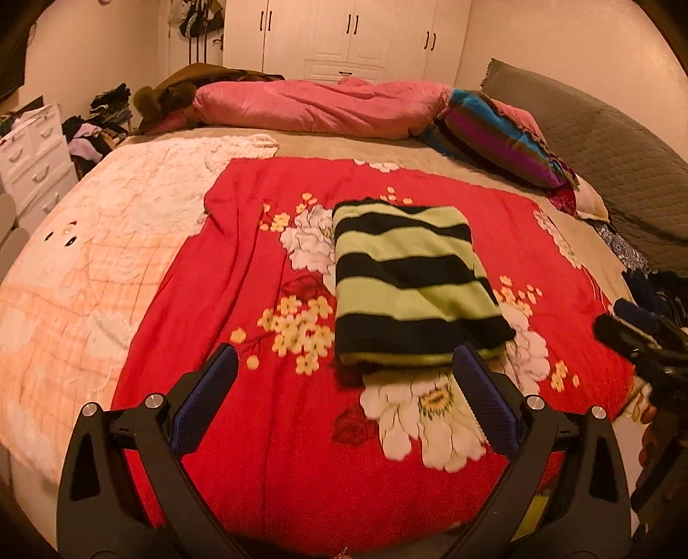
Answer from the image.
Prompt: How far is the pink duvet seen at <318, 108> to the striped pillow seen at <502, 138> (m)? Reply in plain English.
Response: A straight line from the pink duvet seen at <318, 108> to the striped pillow seen at <502, 138> would be 0.613 m long.

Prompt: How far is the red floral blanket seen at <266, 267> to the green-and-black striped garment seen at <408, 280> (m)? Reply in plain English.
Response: A straight line from the red floral blanket seen at <266, 267> to the green-and-black striped garment seen at <408, 280> would be 0.186 m long.

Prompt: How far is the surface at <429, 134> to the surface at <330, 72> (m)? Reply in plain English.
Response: A straight line from the surface at <429, 134> to the surface at <330, 72> would be 1.921 m long.

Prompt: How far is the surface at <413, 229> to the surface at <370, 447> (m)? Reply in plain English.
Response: A straight line from the surface at <413, 229> to the surface at <370, 447> would be 0.252 m long.

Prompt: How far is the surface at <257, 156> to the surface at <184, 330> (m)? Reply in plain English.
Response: A straight line from the surface at <257, 156> to the surface at <184, 330> would be 0.516 m long.

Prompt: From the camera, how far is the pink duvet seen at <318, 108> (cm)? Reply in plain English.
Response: The z-distance from the camera to the pink duvet seen at <318, 108> is 74.4 cm.

